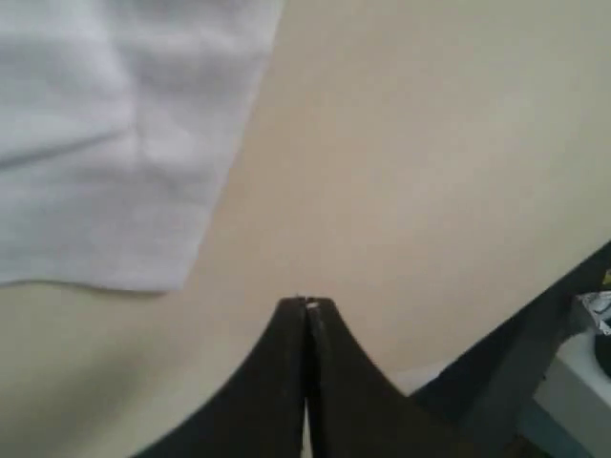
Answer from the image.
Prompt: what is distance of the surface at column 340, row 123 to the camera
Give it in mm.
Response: Approx. 134 mm

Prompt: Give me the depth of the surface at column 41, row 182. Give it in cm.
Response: Approx. 10.7 cm

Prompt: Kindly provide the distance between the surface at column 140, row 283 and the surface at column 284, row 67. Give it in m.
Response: Approx. 0.075 m

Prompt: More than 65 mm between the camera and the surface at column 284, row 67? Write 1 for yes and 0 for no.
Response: 1

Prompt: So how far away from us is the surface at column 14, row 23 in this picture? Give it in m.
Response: Approx. 0.089 m

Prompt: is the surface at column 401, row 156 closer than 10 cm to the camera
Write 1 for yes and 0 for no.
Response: 0

